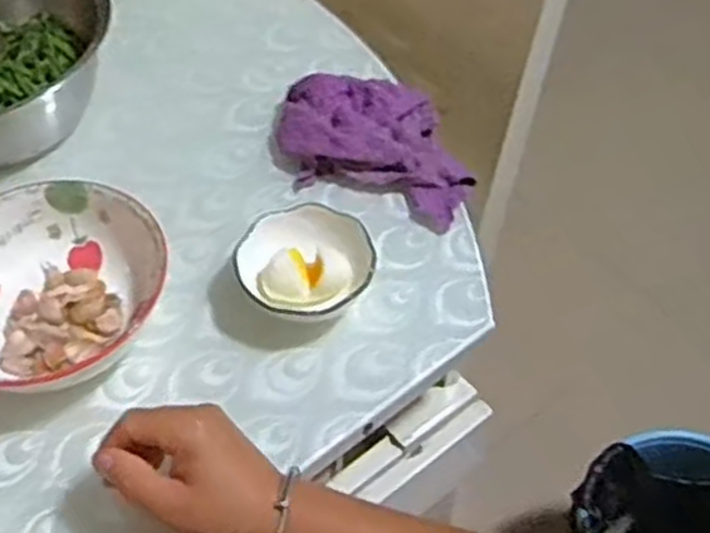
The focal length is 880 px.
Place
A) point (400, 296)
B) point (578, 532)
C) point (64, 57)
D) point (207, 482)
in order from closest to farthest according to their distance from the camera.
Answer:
point (207, 482)
point (400, 296)
point (64, 57)
point (578, 532)

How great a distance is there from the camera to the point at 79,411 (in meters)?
0.61

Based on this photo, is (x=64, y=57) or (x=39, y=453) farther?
(x=64, y=57)

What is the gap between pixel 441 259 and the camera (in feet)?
2.25

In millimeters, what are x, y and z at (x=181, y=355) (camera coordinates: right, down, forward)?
(-126, 65, 637)

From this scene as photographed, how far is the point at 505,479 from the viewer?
1.41 m

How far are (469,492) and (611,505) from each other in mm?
237

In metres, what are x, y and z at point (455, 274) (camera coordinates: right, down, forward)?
(0.076, 0.006, 0.678)

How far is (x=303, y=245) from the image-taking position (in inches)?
25.64

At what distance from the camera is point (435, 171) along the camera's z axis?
2.398 ft

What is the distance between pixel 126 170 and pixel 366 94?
0.729 ft

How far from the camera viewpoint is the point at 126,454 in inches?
20.06

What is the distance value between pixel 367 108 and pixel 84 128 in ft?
0.87

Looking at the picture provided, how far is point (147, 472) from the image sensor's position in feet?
1.66

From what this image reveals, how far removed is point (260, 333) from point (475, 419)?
8.14 inches

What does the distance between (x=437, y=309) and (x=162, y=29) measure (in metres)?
0.43

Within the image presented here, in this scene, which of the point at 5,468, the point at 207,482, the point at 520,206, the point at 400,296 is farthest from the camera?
the point at 520,206

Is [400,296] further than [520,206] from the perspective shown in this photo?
No

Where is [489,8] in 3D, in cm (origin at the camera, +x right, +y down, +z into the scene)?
(13.7, -26.3, 91.0)

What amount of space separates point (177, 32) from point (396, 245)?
0.35 m

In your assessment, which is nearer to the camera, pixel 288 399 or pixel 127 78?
pixel 288 399

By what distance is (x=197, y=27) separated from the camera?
87.5 cm

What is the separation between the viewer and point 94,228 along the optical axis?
67.3 centimetres
